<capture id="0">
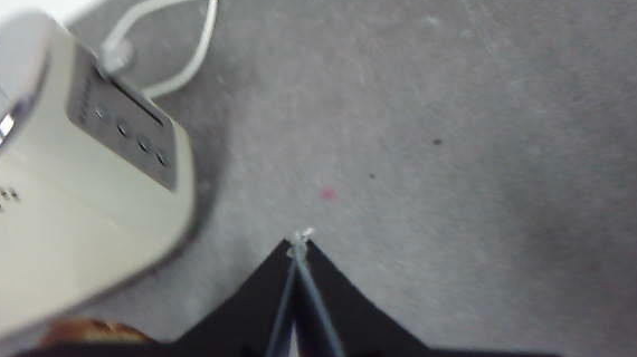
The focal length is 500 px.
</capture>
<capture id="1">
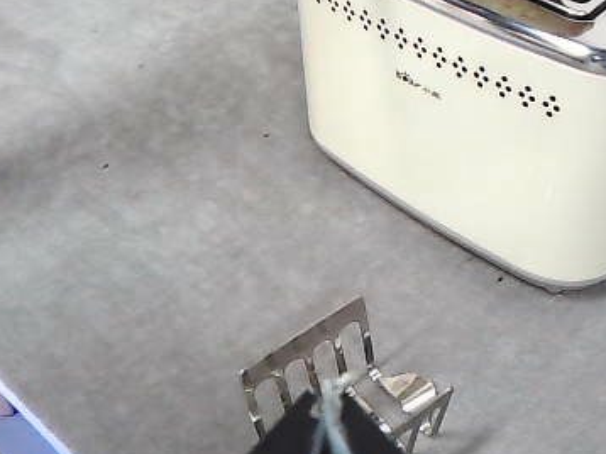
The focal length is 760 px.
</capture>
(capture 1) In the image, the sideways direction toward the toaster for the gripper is right.
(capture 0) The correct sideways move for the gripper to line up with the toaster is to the left.
